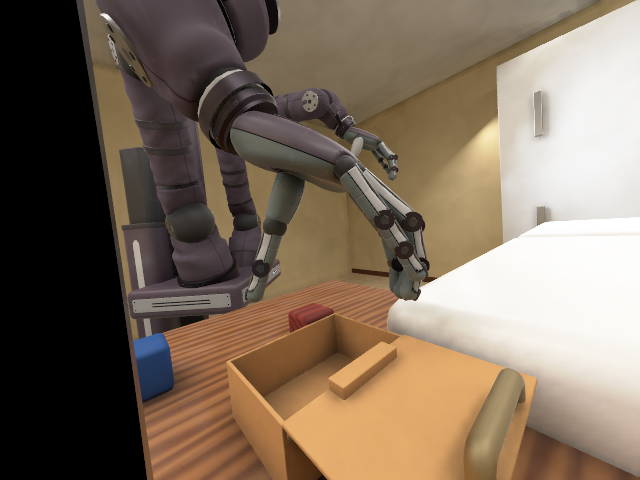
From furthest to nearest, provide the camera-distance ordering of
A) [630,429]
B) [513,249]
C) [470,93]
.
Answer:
[470,93] → [513,249] → [630,429]

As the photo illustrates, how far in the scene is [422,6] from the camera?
5.916 ft

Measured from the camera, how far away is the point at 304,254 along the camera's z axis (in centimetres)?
358.0

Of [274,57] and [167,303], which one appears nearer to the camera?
[167,303]

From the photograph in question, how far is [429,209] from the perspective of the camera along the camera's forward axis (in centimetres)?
311.5

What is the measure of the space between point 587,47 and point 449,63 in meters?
1.113

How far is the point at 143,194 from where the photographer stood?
0.706 m

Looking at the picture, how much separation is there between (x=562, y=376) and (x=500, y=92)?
286.4cm

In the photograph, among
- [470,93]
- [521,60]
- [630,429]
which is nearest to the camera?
[630,429]

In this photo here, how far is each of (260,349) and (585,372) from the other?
0.232 m

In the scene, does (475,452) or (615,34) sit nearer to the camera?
(475,452)

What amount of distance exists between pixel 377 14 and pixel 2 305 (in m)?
2.616

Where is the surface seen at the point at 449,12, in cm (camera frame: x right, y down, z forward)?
(106.4, -186.9, 187.9)

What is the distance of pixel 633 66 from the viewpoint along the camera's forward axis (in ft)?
5.149

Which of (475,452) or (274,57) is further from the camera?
(274,57)

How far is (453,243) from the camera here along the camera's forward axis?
293.5cm

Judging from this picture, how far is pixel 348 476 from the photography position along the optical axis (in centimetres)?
9.6

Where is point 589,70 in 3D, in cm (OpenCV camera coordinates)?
(201.8, -126.9, 171.2)

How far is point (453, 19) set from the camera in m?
1.950

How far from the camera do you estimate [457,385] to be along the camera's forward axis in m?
0.141

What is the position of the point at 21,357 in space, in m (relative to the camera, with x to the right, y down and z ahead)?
(-0.033, 0.013, 0.025)

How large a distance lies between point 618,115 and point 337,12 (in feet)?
7.198

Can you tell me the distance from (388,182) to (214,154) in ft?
8.064
